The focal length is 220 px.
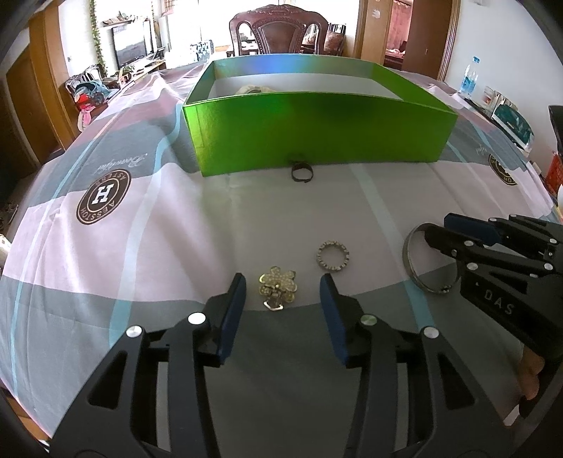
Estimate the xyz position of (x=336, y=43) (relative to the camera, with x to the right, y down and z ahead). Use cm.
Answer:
(62.4, -206.4, 178.1)

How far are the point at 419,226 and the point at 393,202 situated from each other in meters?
0.033

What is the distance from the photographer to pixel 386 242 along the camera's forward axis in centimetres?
14.9

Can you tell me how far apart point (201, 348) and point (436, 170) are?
28.3cm

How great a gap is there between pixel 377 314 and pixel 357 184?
0.114 metres

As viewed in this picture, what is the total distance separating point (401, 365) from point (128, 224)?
23.0cm

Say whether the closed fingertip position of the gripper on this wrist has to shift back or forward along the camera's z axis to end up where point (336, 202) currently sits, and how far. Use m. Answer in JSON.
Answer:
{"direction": "forward", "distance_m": 0.041}

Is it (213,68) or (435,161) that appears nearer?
(435,161)

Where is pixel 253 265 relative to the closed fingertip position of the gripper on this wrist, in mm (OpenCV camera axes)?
(-18, -8, 6)

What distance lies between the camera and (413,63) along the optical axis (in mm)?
2023

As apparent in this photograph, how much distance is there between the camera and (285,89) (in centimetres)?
30.4

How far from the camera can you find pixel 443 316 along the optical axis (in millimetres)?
111

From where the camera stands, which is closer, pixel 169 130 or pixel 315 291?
pixel 315 291

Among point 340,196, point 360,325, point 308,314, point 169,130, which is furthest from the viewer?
point 169,130

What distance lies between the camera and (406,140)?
7.25 inches

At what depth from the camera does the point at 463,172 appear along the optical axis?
21.5 cm

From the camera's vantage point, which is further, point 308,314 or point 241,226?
point 241,226

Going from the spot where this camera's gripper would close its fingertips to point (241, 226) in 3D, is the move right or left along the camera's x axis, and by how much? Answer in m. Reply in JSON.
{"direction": "left", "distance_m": 0.029}

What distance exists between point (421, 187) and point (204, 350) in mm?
227

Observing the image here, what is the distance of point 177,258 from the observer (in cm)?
13.7

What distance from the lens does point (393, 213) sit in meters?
0.167

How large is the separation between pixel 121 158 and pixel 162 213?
0.480ft

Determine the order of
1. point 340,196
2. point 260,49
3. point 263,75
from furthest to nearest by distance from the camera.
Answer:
point 260,49
point 263,75
point 340,196

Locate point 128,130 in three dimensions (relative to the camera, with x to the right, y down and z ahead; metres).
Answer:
(-0.253, -0.153, 0.266)

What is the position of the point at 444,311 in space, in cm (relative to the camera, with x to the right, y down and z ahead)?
(11.7, 6.4, 11.3)

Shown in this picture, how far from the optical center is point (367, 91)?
1.028ft

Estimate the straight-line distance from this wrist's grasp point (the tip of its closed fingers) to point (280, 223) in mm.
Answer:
44
